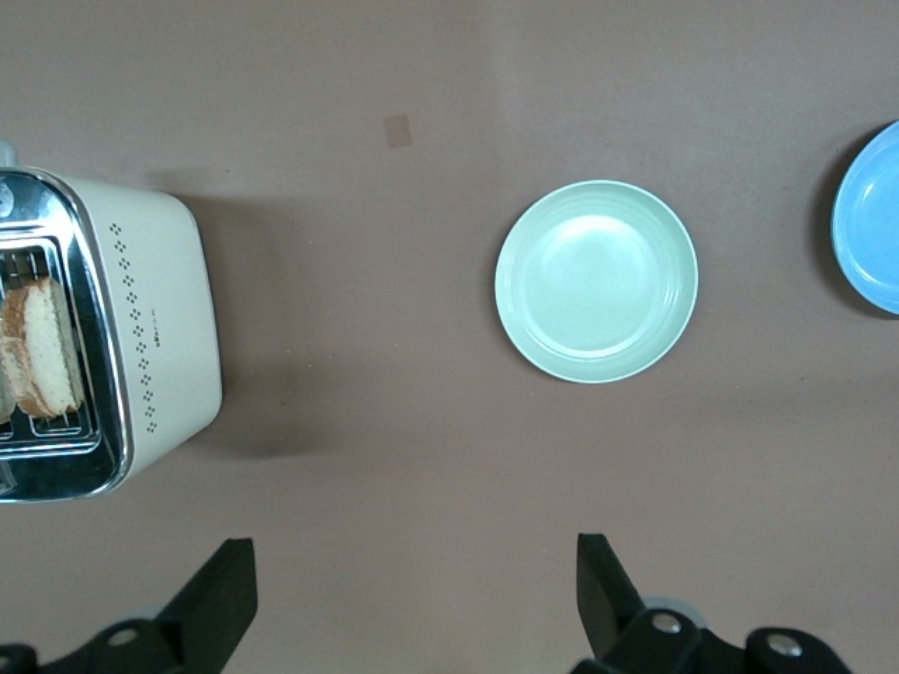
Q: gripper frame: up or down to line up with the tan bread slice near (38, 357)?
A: Up.
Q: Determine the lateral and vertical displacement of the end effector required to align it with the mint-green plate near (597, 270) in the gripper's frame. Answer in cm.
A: 15.4 cm to the right; 10.1 cm up.
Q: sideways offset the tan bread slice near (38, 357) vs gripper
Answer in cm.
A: 28.2 cm to the left.
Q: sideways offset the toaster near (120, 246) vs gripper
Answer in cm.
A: 24.6 cm to the left.
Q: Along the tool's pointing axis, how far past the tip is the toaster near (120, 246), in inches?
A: 10.2 in.
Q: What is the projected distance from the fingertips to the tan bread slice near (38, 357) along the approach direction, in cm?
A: 21.8 cm.
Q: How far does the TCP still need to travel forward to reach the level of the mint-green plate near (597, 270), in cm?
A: 39.4 cm.
